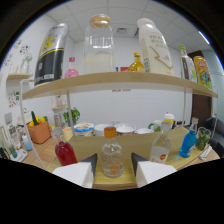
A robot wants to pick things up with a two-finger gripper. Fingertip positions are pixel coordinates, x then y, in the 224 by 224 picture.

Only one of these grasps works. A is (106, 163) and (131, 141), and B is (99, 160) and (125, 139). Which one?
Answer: B

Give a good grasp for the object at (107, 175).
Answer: [[94, 149], [127, 147]]

